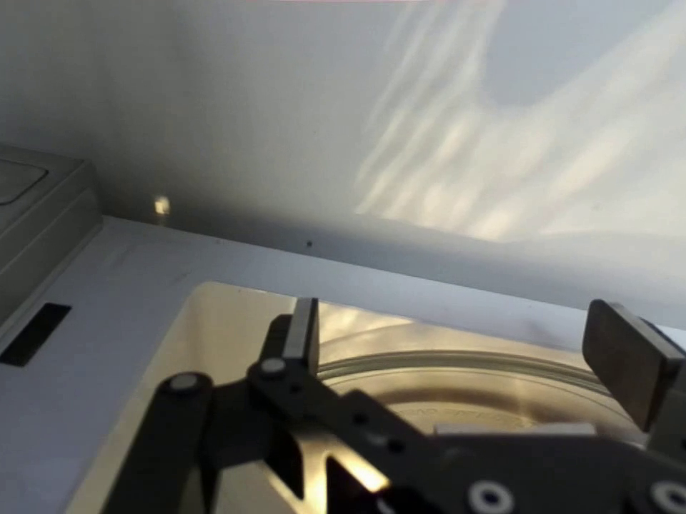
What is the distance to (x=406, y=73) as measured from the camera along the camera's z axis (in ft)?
0.58

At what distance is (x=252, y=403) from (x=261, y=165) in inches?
4.90

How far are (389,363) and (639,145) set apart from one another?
129 millimetres

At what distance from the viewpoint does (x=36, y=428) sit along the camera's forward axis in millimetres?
145

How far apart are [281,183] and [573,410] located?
0.16 meters

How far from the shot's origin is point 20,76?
0.658 feet

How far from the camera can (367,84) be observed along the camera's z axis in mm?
183

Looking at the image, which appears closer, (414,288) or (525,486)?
(525,486)

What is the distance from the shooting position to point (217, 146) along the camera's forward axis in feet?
0.69

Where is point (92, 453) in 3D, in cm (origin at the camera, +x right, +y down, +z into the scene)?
(-7.2, 5.6, 14.2)

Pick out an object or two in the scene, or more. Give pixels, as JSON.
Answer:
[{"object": "glass turntable", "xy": [446, 360]}]

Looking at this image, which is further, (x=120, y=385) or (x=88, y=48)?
(x=88, y=48)

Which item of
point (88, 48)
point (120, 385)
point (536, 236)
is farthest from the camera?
point (536, 236)

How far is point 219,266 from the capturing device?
8.18 inches

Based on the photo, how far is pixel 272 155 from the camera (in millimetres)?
208

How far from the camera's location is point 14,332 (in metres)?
0.17

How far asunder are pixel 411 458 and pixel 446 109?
0.461 feet

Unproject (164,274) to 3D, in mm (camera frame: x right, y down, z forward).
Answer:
(-72, 7, 200)
